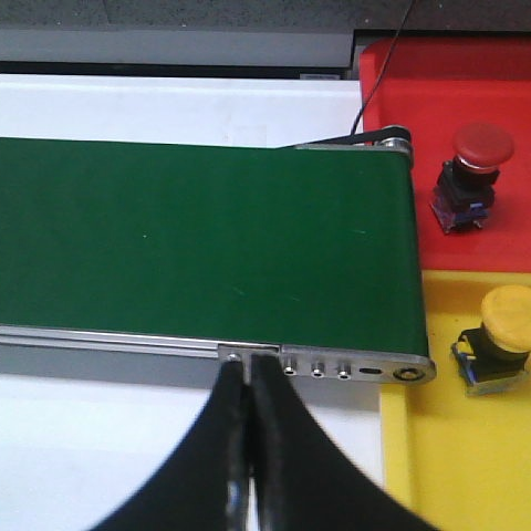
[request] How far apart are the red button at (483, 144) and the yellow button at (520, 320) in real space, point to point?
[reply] As the crow flies, the red button at (483, 144) to the yellow button at (520, 320) is 0.130 m.
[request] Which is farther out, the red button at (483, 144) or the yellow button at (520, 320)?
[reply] Given the red button at (483, 144) and the yellow button at (520, 320), the farther one from the lens is the red button.
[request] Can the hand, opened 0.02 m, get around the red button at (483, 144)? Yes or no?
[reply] No
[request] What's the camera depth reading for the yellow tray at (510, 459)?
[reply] Measured from the camera, the yellow tray at (510, 459) is 0.312 m away.
